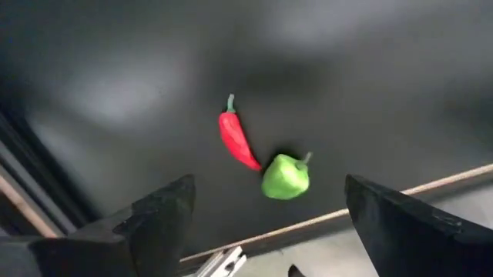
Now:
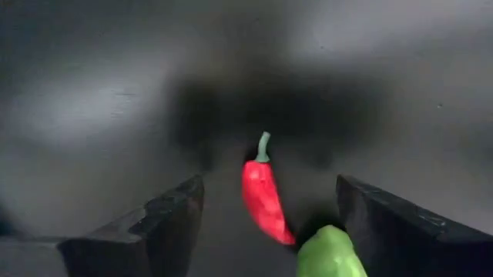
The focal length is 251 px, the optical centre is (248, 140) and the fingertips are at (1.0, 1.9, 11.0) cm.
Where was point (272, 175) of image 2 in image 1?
[238, 121]
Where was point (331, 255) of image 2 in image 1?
[279, 168]
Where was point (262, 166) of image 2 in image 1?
[231, 115]
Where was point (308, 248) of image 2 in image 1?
[266, 168]
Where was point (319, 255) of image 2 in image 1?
[273, 169]
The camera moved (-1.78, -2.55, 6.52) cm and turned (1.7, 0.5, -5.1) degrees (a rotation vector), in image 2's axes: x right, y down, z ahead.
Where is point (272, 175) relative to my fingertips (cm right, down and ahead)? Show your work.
Same point in image 1: (238, 121)
Lens distortion: small
Without the rotation = (238, 121) rotated by (-1.7, -0.5, 5.1) degrees = (237, 128)
Disparity in y = 128 - 175 = -47 px
Pixels from centre = 128 - 140 = -12 px
Depth = (focal length × move down - pixels from centre × move ahead) / disparity = (251 × (-2.55) - (-12) × 6.52) / (-47) = (-640.05 - (-78.24)) / (-47) = -561.81 / (-47) = 12.0 cm
Right of the camera = (x - centre x) × depth / focal length = (272 - 248) × 12.0 / 251 = 1.1 cm
Down from the camera = (y - centre y) × depth / focal length = (175 - 140) × 12.0 / 251 = 1.7 cm
Offset = (right, down, depth) - fingertips = (1.1, 1.7, 12.0) - (1.0, 1.9, 11.0) = (0.1, -0.2, 1.0) cm
Between the fingers? maybe
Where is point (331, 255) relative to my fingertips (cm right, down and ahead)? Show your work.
Same point in image 1: (279, 168)
Lens distortion: small
Without the rotation = (279, 168) rotated by (-1.7, -0.5, 5.1) degrees = (274, 178)
Disparity in y = 178 - 255 = -77 px
Pixels from centre = 178 - 140 = 38 px
Depth = (focal length × move down - pixels from centre × move ahead) / disparity = (251 × (-2.55) - 38 × 6.52) / (-77) = (-640.05 - 247.76) / (-77) = -887.81 / (-77) = 11.5 cm
Right of the camera = (x - centre x) × depth / focal length = (331 - 248) × 11.5 / 251 = 3.8 cm
Down from the camera = (y - centre y) × depth / focal length = (255 - 140) × 11.5 / 251 = 5.3 cm
Offset = (right, down, depth) - fingertips = (3.8, 5.3, 11.5) - (1.0, 1.9, 11.0) = (2.8, 3.4, 0.5) cm
Between the fingers? no
